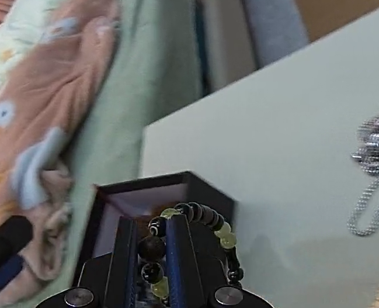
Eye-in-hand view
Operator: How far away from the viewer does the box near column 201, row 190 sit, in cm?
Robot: Roughly 23.9 centimeters from the viewpoint.
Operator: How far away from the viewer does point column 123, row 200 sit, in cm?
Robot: Roughly 29.9 centimeters from the viewpoint.
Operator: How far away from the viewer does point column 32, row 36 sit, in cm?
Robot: Roughly 79.7 centimeters from the viewpoint.
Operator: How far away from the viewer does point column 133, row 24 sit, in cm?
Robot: Roughly 56.2 centimeters from the viewpoint.
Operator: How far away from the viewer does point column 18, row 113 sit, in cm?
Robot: Roughly 53.0 centimeters from the viewpoint.
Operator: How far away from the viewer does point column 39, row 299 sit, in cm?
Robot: Roughly 38.1 centimeters from the viewpoint.
